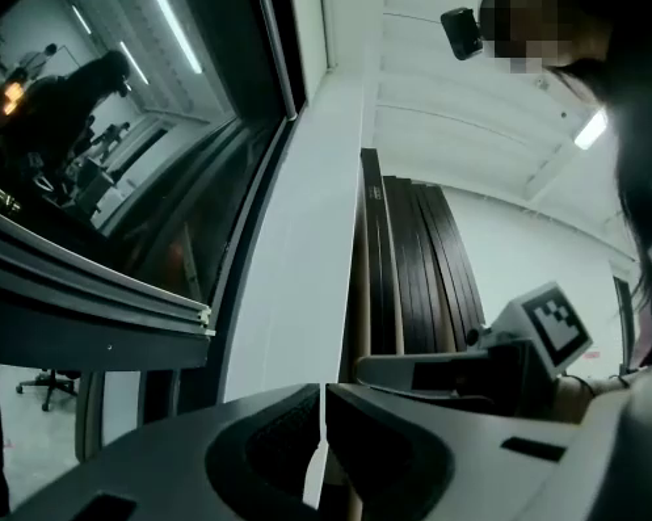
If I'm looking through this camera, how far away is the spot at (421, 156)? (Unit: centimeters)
Approximately 178.4 centimeters.
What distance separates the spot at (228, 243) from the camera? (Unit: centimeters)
Approximately 43.0 centimeters.
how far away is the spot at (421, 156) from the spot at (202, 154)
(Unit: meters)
Approximately 2.034 meters.
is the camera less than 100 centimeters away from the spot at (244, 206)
Yes.
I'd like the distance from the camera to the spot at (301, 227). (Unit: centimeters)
Approximately 51.7 centimeters.
